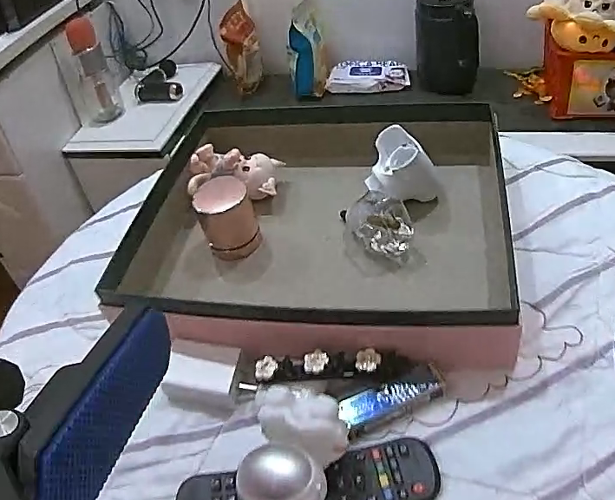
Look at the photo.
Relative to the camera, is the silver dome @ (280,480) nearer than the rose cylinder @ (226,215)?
yes
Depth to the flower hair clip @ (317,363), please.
About 320 mm from the camera.
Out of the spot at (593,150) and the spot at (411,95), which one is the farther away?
The spot at (411,95).
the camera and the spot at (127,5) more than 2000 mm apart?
no
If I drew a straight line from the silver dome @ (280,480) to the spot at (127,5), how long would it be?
I'd say 1373 mm.
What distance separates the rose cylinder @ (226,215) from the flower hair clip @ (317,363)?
Roughly 142 mm.
